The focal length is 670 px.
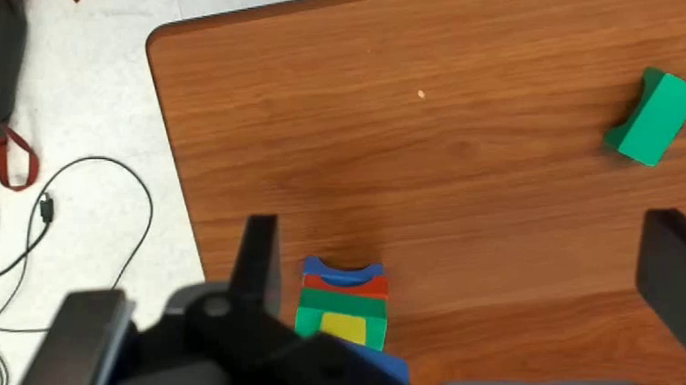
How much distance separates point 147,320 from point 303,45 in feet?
3.744

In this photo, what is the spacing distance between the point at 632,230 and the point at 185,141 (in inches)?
13.68

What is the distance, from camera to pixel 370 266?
525 mm

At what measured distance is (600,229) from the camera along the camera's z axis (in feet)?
1.677

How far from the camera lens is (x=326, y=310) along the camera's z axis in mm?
445

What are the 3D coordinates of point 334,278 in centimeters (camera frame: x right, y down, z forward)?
(-0.6, 6.4, 50.1)

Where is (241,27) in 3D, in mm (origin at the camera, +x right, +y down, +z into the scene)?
(-73, -118, 473)

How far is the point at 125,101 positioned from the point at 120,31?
0.135 m

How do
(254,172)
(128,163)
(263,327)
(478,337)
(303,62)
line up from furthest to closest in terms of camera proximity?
(128,163), (478,337), (254,172), (303,62), (263,327)

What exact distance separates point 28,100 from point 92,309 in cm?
133.7

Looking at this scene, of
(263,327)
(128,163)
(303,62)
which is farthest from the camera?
(128,163)

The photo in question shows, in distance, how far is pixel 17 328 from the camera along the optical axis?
1499 mm

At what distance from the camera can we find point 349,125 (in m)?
0.493

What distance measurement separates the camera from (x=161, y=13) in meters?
1.225

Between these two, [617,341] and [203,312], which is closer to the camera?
[203,312]

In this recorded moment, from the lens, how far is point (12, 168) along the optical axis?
1358 millimetres

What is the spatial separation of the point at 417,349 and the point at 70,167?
3.337 feet

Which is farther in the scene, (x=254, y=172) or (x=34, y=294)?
(x=34, y=294)

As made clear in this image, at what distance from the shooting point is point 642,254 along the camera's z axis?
0.161m

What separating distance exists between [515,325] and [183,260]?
99.4cm

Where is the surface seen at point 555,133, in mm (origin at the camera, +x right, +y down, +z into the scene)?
(156, -44, 485)

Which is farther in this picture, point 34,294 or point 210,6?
point 34,294

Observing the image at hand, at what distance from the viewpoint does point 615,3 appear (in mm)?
447
